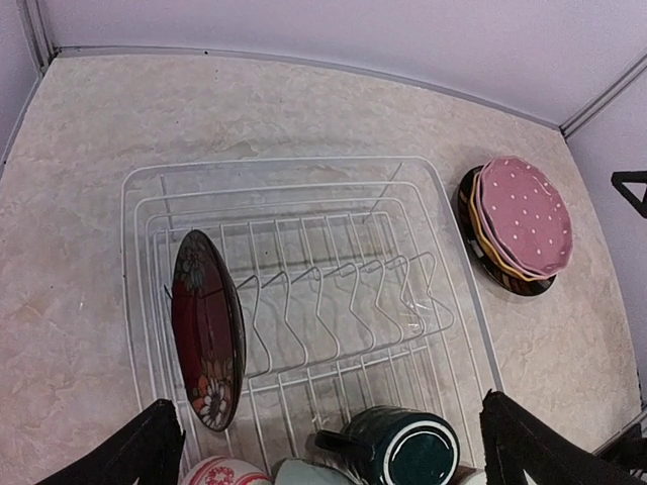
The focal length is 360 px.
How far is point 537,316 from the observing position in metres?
0.481

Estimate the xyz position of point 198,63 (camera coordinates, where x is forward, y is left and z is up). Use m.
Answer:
(0.479, 0.194, 0.277)

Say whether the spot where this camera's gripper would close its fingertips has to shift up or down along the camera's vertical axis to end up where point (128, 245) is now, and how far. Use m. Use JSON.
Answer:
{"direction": "up", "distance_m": 0.049}

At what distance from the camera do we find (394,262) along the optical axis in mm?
441

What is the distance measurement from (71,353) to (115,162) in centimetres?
23.1

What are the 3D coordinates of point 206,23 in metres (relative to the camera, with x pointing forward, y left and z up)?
(0.473, 0.187, 0.348)

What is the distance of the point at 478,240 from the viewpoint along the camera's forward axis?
46.6cm

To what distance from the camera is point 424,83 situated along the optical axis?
629 millimetres

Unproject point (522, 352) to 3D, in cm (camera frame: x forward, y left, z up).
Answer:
(44.7, -28.6, -15.8)

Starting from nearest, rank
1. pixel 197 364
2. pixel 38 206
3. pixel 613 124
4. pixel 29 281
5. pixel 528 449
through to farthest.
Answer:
pixel 528 449, pixel 197 364, pixel 29 281, pixel 38 206, pixel 613 124

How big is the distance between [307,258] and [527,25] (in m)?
0.586

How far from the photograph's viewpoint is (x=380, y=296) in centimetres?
41.7

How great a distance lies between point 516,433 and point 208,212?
0.378m

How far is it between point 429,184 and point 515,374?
30.5cm

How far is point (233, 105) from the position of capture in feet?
1.527

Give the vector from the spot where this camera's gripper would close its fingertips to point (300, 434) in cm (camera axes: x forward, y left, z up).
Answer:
(23.3, 2.6, -14.5)

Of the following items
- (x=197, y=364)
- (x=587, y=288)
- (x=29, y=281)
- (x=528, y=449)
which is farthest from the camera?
(x=587, y=288)

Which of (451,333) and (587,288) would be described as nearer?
(451,333)

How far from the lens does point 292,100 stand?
50.0 centimetres

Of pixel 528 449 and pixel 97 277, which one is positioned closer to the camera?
pixel 528 449

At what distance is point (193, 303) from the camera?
10.72 inches

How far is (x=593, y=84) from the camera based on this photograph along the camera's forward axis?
634 mm

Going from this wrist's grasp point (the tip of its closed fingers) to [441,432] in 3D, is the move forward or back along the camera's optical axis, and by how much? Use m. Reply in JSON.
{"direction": "forward", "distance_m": 0.163}

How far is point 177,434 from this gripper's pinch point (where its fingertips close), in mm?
48

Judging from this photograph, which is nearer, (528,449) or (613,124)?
(528,449)

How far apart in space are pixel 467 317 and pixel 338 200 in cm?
23.0

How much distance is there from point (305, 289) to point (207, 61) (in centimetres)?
38.3
